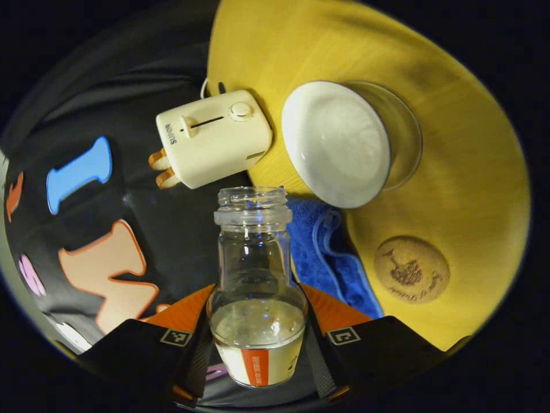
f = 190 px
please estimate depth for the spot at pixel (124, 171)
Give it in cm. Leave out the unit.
34.1
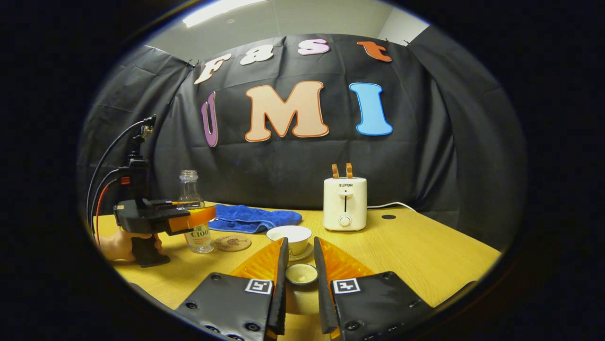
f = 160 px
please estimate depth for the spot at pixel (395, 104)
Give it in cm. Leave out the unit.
53.5
